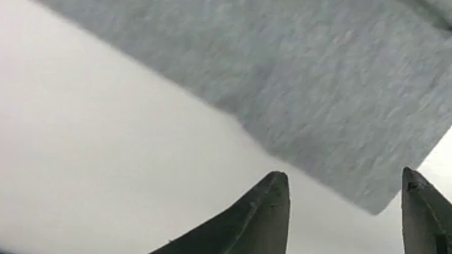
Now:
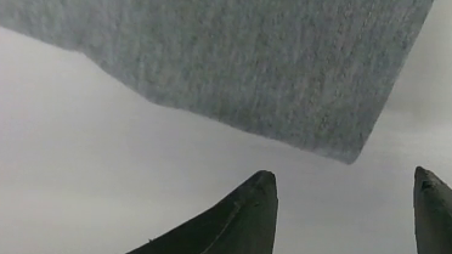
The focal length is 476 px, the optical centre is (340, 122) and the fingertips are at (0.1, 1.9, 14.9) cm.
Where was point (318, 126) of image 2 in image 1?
[359, 187]
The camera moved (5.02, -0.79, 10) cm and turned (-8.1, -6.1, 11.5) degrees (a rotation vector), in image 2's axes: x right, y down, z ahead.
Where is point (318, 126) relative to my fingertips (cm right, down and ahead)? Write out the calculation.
Match in image 1: (359, 187)
Lens distortion: small
Corrected for the turn = (359, 187) rotated by (8.1, 6.1, -11.5) degrees = (415, 110)
Shift in x = 415 - 318 = 97 px
Pixels from centre = 415 - 340 = 75 px
Depth = (focal length * move right - pixels from centre * move ahead) / shift = (476 * 5.02 - 75 * 10) / 97 = (2389.52 - 750) / 97 = 1639.52 / 97 = 16.9 cm
Right of the camera = (x - centre x) * depth / focal length = (318 - 340) * 16.9 / 476 = -0.8 cm
Down from the camera = (y - centre y) * depth / focal length = (126 - 122) * 16.9 / 476 = 0.1 cm
Offset = (right, down, depth) - fingertips = (-0.8, 0.1, 16.9) - (0.1, 1.9, 14.9) = (-0.9, -1.8, 2.0) cm
Between the fingers? no
